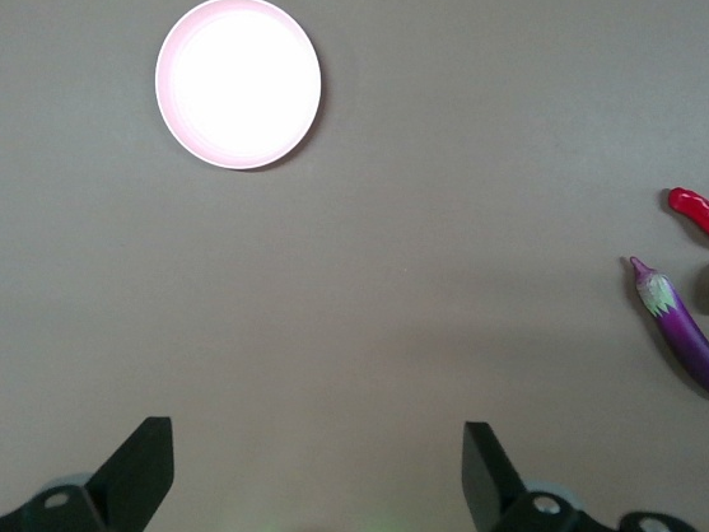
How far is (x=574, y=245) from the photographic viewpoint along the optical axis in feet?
2.049

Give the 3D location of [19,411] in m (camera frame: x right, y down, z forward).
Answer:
(-0.464, 0.202, 0.674)

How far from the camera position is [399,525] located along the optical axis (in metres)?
0.685

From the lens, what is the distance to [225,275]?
0.639m

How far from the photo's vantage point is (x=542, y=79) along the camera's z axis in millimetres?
595

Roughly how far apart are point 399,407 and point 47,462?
1.637ft

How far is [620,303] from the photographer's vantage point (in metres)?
0.635

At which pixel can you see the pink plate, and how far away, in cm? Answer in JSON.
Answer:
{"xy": [238, 82], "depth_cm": 59.5}

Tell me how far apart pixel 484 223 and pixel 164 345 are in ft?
1.468

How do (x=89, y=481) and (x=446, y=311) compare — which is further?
(x=446, y=311)

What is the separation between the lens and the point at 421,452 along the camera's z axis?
669 millimetres

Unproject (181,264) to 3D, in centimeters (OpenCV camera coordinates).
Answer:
(-22.5, -0.3, 63.8)

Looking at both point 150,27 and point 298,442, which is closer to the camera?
point 150,27

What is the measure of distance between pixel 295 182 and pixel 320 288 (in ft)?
0.453

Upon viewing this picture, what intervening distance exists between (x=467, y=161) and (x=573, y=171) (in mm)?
132

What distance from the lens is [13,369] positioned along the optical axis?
0.665 metres

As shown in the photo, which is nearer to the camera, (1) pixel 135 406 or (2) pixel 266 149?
(2) pixel 266 149

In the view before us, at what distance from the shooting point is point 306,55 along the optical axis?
579mm
